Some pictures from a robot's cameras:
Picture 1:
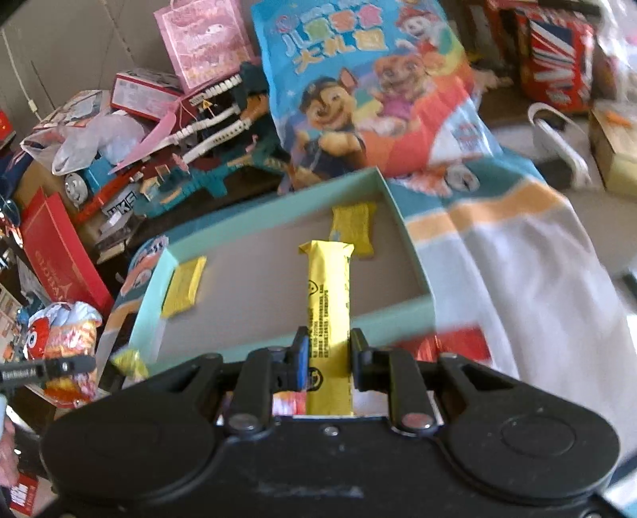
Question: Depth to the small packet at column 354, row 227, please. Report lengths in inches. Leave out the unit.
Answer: 15

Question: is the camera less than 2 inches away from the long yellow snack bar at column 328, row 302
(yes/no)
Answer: No.

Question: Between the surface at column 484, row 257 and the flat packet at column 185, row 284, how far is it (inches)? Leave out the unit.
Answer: 16

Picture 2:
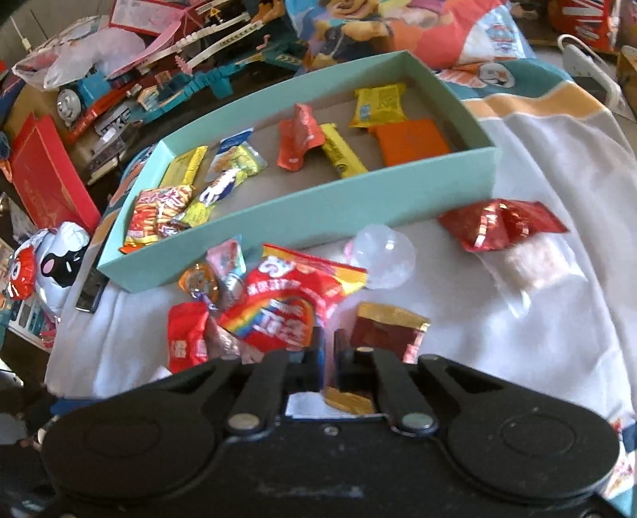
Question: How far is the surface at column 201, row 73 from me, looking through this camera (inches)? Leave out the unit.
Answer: 19

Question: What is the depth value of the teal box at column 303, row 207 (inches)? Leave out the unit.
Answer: 8

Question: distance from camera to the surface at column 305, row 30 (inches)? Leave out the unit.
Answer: 14

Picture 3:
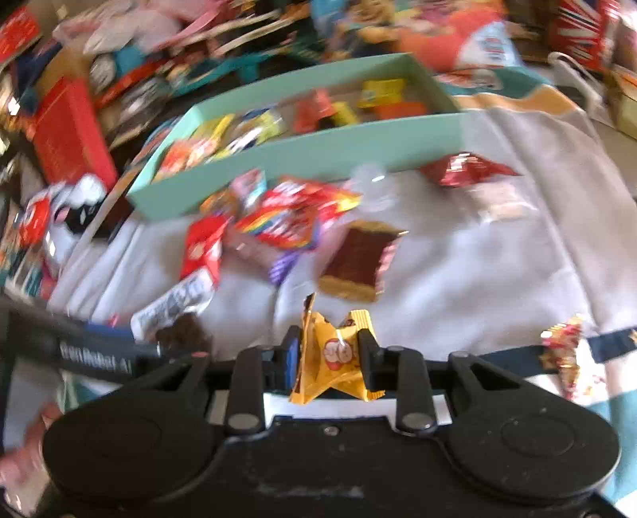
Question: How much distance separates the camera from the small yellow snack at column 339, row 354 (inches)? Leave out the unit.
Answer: 5

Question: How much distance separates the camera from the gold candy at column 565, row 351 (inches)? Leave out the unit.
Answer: 5

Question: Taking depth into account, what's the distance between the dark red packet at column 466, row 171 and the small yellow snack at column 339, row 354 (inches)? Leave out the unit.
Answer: 8

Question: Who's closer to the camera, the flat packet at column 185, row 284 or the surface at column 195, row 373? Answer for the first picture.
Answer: surface at column 195, row 373

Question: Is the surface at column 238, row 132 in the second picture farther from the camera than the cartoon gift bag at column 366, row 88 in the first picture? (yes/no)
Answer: No.

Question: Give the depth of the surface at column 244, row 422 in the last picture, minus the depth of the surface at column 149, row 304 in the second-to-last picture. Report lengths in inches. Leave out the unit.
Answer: -8

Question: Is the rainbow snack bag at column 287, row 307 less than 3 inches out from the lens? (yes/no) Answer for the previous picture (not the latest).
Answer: No.

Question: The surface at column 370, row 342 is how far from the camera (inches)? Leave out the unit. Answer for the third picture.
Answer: 4

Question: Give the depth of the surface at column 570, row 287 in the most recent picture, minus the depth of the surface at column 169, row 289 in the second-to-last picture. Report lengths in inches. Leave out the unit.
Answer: -4

